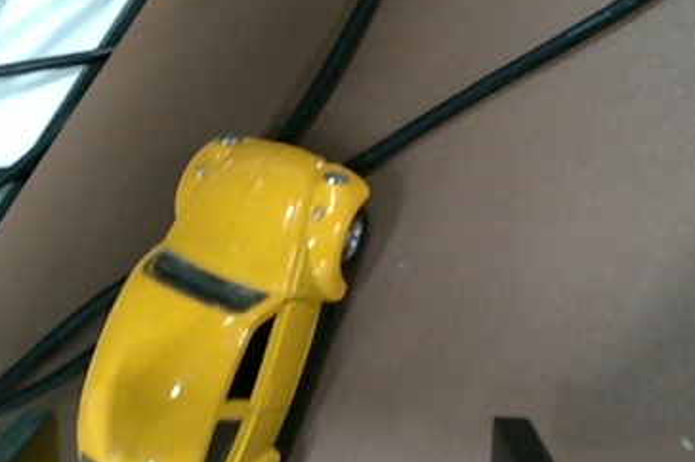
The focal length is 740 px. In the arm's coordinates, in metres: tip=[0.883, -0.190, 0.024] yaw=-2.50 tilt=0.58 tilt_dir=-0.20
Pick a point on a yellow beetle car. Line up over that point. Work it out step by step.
Yellow beetle car: at (218, 331)
Going straight down, the gripper lands at: (327, 427)
Error right in the picture ≈ -0.008 m
Error up in the picture ≈ 0.021 m
Picture right, in the arm's axes = (cos(yaw), sin(yaw)) = (cos(-2.50), sin(-2.50)) = (-0.801, -0.598)
Picture up, in the arm's axes = (-sin(yaw), cos(yaw)) = (0.598, -0.801)
Move = error right × picture right + error up × picture up = -0.008 × (-0.801, -0.598) + 0.021 × (0.598, -0.801) = (0.019, -0.012) m
Goal = tip + move = (0.883, -0.190) + (0.019, -0.012) = (0.902, -0.202) m
Length of the move = √(0.019² + (-0.012)²) = 0.022 m
Lined up to begin with (within 0.02 m)? 0.022 ≥ 0.02, so no
